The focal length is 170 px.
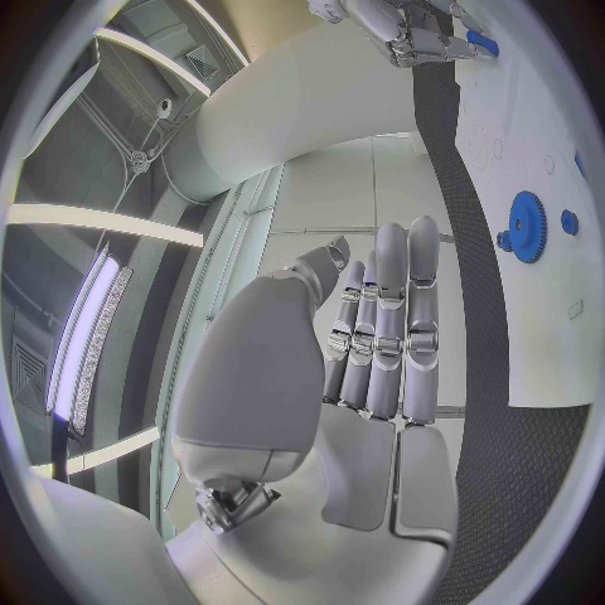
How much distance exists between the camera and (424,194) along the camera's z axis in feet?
3.284

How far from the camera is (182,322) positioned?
1317 millimetres

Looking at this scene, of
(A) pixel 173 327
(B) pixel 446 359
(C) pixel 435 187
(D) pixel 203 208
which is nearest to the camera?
(B) pixel 446 359

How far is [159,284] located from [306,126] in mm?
1695

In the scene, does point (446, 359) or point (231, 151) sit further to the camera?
point (231, 151)

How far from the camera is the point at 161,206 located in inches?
50.64

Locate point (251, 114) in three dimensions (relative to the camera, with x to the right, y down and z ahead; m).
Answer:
(-0.394, -1.115, 0.936)

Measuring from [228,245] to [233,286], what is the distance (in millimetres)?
452

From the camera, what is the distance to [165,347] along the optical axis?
3.998ft

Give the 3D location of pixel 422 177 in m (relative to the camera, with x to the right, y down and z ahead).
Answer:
(0.936, -0.809, 1.042)

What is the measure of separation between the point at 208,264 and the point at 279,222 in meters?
0.819

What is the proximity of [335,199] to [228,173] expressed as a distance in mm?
1055

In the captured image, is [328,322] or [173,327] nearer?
[328,322]

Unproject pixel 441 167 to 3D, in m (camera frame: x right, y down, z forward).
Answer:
(0.341, -0.274, 0.298)

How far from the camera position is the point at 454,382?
2.195ft

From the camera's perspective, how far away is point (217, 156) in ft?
4.000

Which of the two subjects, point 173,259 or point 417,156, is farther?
point 173,259

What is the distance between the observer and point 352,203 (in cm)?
120.0

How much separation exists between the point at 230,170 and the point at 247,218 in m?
0.616

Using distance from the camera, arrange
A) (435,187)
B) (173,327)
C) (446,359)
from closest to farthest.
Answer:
(446,359), (435,187), (173,327)

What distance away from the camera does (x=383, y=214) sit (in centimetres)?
107.4

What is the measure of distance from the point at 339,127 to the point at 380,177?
0.453m

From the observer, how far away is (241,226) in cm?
194.1
